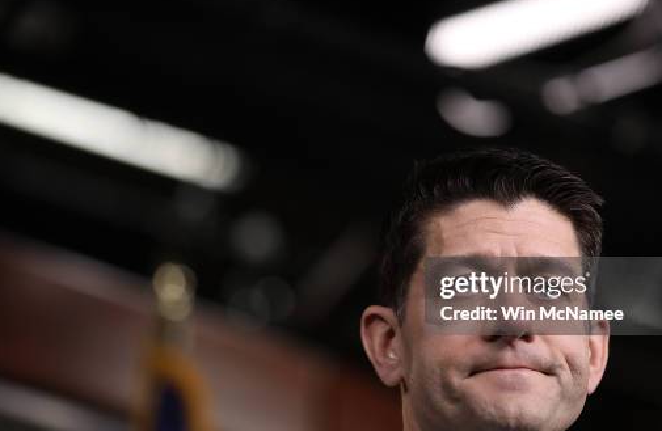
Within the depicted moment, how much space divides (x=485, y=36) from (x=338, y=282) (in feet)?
4.61

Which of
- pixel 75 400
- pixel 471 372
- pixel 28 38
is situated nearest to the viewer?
pixel 471 372

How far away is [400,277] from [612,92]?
3.93 m

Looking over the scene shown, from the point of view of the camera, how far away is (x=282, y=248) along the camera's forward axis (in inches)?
252

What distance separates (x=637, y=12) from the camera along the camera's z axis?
5.00m

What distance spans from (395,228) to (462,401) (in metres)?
0.25

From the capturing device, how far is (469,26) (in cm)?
514

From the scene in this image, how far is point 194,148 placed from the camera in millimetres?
5585

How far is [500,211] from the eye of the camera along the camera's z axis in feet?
5.48

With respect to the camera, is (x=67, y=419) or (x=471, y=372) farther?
(x=67, y=419)

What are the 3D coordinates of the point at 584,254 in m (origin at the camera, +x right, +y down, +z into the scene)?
(0.19, 0.03, 1.71)

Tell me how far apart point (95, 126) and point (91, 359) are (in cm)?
70

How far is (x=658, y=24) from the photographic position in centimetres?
515

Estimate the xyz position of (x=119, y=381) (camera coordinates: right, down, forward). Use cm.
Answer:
(-53, 42, 584)

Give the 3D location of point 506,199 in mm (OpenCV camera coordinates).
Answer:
(128, -11, 1686)

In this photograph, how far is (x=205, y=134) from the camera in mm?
4998

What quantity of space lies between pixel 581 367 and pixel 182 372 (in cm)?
360

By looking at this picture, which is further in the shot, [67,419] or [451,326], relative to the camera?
[67,419]

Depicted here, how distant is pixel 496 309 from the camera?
1.53 metres

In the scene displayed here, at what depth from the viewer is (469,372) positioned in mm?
1540

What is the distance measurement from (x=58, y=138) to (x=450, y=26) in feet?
3.37

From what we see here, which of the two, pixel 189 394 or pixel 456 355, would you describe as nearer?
pixel 456 355

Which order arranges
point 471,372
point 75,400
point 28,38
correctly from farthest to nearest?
point 75,400 > point 28,38 > point 471,372
